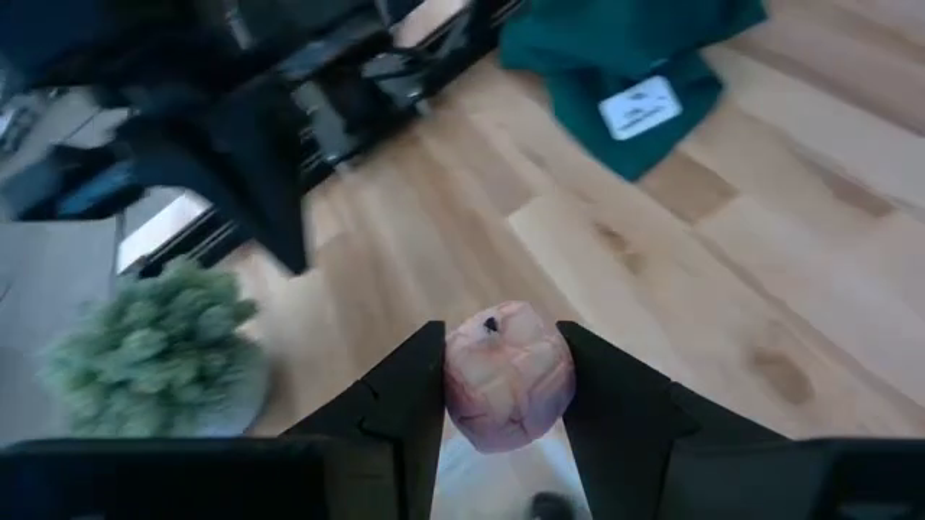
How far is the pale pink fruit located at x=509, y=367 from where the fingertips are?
Around 21mm to the pale pink fruit located at x=509, y=367.
